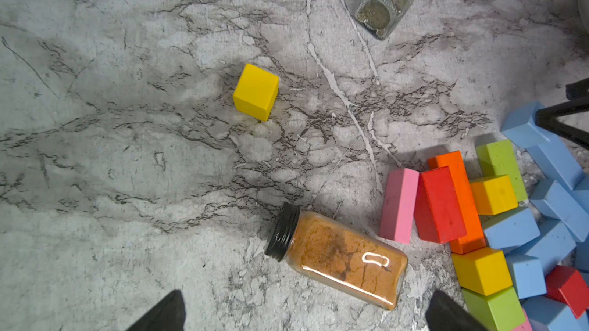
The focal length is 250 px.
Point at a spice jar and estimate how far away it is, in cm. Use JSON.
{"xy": [327, 251], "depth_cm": 17.7}
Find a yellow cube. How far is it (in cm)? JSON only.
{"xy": [258, 83], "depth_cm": 19.9}
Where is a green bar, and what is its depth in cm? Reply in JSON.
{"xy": [496, 154], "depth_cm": 24.6}
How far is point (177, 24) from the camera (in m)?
0.224
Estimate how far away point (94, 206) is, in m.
0.192
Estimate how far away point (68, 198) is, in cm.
19.0
